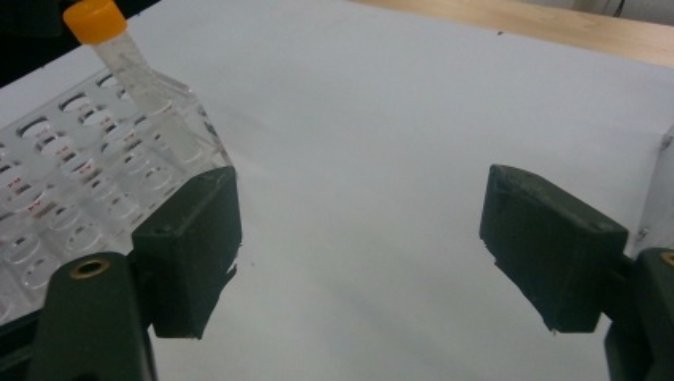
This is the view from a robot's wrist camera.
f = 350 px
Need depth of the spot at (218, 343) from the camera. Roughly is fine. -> 172 mm or so.
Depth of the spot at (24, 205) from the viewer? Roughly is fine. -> About 151 mm.
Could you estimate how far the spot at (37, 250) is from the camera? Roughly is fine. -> Around 161 mm.
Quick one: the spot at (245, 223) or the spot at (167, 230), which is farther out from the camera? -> The spot at (245, 223) is further.
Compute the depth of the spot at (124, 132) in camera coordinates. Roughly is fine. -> Somewhere near 173 mm.
